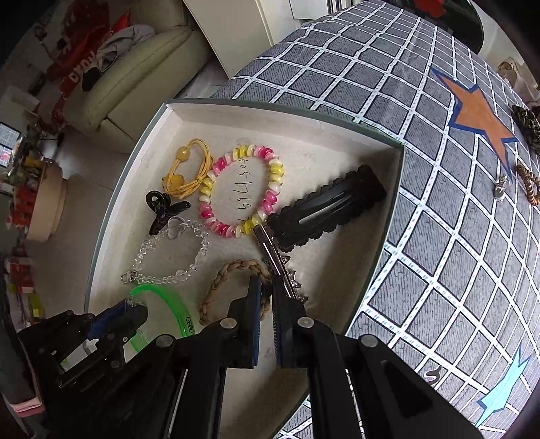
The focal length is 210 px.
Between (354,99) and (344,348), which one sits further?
(354,99)

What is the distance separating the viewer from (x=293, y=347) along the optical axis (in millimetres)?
69

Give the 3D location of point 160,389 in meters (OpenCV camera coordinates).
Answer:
(-0.032, 0.049, 0.044)

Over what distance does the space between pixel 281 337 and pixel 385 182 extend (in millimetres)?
116

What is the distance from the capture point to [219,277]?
14.1 cm

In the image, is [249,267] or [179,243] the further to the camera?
[179,243]

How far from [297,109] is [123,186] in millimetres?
166

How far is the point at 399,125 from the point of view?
135 millimetres

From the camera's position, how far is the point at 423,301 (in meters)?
0.112

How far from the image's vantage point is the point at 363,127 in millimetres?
109

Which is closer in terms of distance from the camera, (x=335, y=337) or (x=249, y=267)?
(x=335, y=337)

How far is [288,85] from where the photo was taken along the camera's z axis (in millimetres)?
171

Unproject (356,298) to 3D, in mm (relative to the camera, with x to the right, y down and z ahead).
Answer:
(50, 37, 102)

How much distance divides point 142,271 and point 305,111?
191mm

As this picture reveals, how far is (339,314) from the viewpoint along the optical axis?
119mm

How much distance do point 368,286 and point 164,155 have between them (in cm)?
21.1

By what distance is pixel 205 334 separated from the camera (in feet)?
0.227
